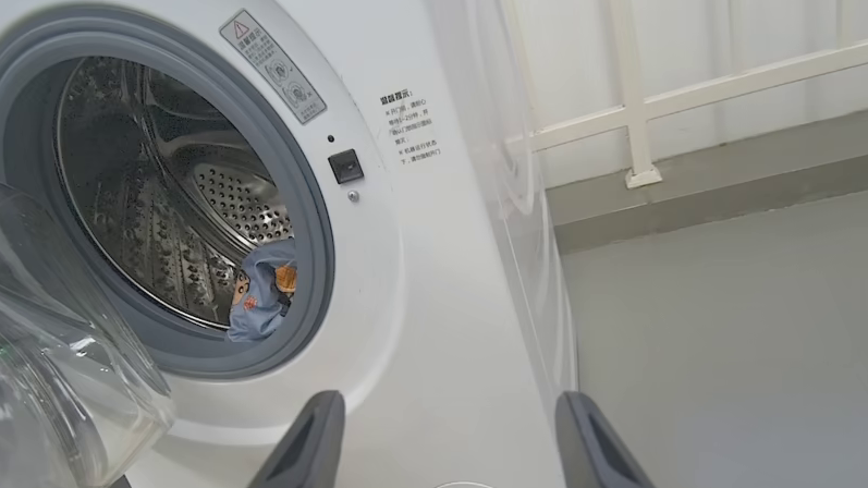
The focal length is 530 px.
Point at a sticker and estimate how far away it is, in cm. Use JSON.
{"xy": [242, 31], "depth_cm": 33.9}
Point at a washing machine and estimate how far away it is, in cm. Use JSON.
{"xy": [237, 88], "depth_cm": 35.7}
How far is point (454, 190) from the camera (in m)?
0.355
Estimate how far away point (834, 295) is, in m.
0.726
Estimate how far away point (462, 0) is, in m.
0.386
